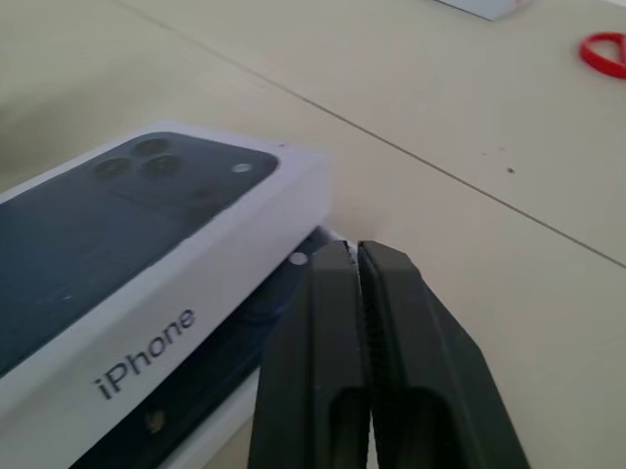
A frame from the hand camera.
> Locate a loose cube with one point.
I don't see the loose cube anywhere in the frame.
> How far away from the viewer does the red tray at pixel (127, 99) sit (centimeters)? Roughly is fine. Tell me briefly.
This image doesn't seem to have a red tray in it.
